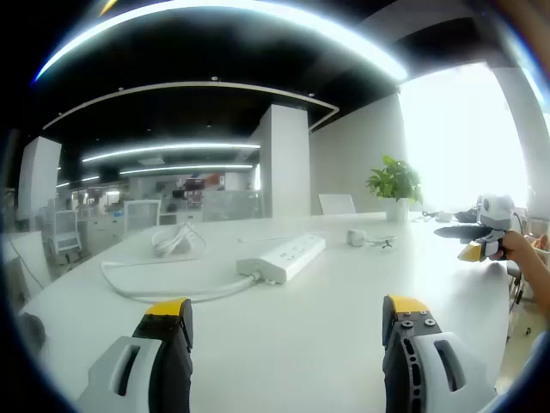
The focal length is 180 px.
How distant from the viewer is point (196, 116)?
3043 mm

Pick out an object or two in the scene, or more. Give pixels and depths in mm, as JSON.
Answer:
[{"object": "white power strip", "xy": [283, 256], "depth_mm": 283}, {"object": "potted green plant", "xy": [395, 185], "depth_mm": 797}, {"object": "small white charger", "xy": [357, 237], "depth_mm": 425}, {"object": "white desk", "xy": [301, 335], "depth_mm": 131}]

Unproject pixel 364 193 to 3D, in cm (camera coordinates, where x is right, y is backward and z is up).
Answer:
(137.0, -278.9, 33.8)

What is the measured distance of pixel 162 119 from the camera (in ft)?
9.164

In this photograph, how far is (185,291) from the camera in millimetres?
201

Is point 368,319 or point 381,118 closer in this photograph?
point 368,319

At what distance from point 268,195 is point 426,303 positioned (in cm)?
305.2

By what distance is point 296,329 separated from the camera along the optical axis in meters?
0.141

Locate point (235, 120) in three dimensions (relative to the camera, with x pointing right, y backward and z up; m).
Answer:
(-1.001, -3.418, 1.986)

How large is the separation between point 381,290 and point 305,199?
305.1 cm

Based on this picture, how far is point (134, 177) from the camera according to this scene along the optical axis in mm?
3617

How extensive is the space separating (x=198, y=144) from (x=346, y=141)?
3.395m

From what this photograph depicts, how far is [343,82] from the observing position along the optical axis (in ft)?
7.381

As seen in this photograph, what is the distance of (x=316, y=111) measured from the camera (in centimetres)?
320.2

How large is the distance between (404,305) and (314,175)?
421.5cm

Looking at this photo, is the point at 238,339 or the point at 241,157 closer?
the point at 238,339

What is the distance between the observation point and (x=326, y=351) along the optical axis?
108mm

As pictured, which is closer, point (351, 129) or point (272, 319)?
point (272, 319)
